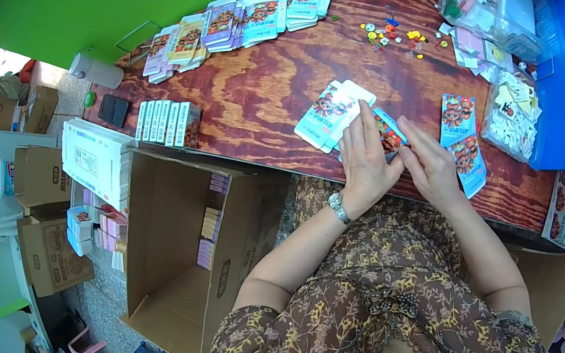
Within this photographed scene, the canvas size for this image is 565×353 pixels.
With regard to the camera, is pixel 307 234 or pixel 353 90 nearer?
pixel 307 234

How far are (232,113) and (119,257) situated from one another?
0.558 metres

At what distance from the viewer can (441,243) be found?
419 mm

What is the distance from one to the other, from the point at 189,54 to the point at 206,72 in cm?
6.9

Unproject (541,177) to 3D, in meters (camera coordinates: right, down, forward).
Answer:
(0.617, -0.016, 0.350)

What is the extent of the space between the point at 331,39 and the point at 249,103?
8.82 inches

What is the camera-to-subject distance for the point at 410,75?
1.423 feet

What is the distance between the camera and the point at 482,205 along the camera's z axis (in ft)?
1.286

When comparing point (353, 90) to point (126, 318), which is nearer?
point (353, 90)

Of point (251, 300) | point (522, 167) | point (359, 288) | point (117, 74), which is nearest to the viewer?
point (359, 288)

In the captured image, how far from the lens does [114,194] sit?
0.578 metres

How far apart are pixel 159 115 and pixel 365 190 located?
0.449 metres

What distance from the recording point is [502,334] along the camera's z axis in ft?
0.427

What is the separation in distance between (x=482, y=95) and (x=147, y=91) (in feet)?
2.739

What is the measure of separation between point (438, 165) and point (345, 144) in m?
0.141

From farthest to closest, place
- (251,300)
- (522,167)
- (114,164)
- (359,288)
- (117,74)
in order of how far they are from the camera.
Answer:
(117,74), (114,164), (522,167), (251,300), (359,288)

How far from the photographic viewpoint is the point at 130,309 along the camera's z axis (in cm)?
60.2

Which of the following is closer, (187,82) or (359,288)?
(359,288)

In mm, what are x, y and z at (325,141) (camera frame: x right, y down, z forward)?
(80, -66, 461)

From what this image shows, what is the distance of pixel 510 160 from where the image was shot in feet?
1.219

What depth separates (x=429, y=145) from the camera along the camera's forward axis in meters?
0.288

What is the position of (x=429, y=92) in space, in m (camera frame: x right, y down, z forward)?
(0.291, -0.180, 0.420)

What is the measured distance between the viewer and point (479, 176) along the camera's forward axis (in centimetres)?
37.9
